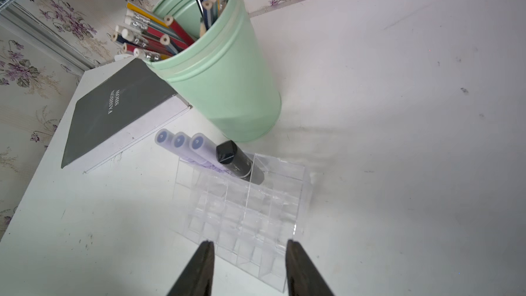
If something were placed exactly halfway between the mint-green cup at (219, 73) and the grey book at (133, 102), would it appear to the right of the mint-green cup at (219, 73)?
no

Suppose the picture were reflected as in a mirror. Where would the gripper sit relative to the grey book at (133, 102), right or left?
left

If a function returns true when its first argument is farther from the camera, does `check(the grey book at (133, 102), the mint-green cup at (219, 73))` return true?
yes

